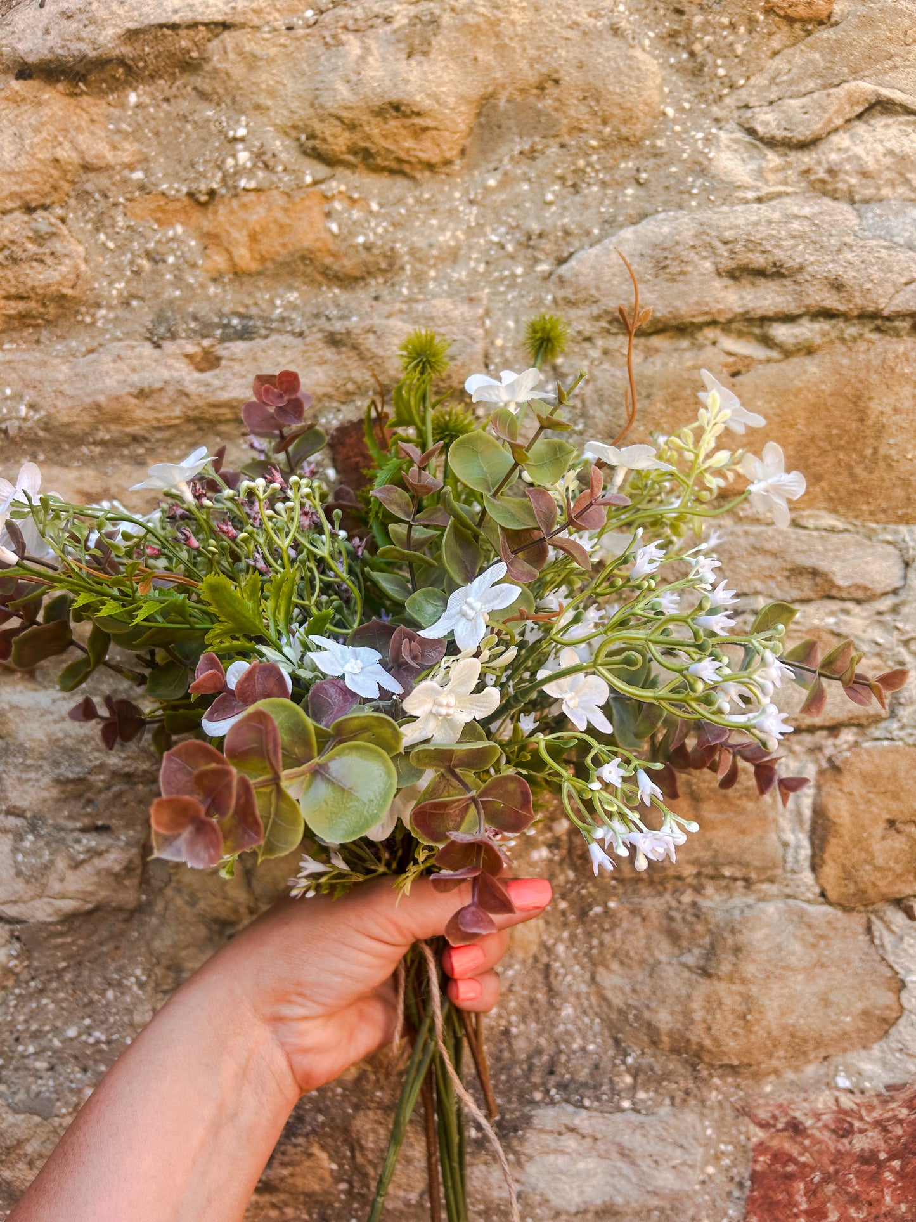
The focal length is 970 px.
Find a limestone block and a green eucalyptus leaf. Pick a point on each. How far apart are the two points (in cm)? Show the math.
Limestone block: pixel (747, 979), depth ≈ 44.4 cm
Green eucalyptus leaf: pixel (348, 792), depth ≈ 26.6 cm
Difference across the image ≈ 20.2 cm
Depth difference = 44.4 - 26.6 = 17.8 cm
Total distance = √(difference across the image² + depth difference²) = √(20.2² + 17.8²) = 26.9 cm
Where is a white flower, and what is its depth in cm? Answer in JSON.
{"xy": [449, 705], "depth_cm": 28.9}
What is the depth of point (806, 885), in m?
0.450
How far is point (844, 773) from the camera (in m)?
0.443
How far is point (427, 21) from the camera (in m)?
0.430
